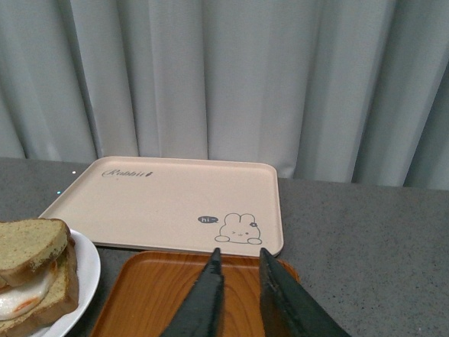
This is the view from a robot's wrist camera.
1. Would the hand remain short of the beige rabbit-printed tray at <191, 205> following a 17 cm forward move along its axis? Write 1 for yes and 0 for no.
1
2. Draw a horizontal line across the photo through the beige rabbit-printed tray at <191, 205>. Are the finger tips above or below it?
Below.
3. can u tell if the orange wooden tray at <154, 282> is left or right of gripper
Left.
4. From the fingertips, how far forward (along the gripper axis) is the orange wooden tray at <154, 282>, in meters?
Roughly 0.189 m.
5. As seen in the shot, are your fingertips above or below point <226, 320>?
Above.
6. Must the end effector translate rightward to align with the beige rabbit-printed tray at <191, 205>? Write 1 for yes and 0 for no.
0
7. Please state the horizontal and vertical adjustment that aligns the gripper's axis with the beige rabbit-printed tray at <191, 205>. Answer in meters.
Left: 0.038 m, down: 0.215 m.
